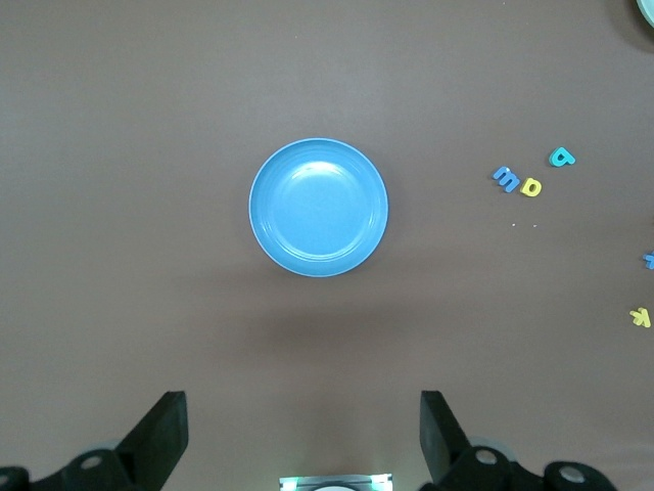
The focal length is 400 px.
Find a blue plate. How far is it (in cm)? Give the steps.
Location: (319, 202)
Endpoints: (249, 207), (387, 207)
Size in the image = 387 - 249 = 138 px
Actual size ~ 19.7 cm
Depth = focal length * actual size / size in the image = 400 * 19.7 / 138 = 57.1 cm
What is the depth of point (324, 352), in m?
0.634
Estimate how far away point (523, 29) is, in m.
0.542
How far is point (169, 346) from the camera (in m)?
0.631
